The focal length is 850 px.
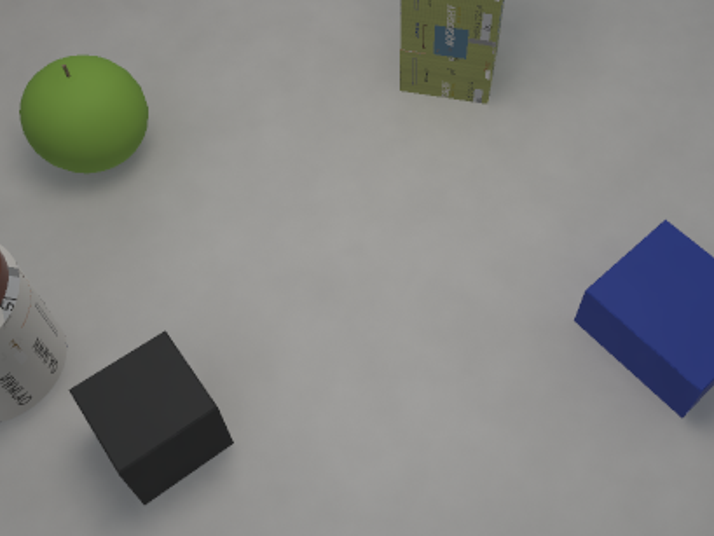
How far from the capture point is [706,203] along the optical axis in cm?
59.8

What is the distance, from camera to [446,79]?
2.098 ft

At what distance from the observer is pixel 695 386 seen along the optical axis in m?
0.484

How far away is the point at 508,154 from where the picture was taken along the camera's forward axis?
0.628m

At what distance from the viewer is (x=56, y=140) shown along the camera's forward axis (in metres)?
0.577

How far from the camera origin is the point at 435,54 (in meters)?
0.620

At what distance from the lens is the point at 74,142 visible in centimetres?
57.7

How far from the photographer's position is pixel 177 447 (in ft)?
1.574

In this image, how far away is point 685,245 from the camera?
1.745 feet
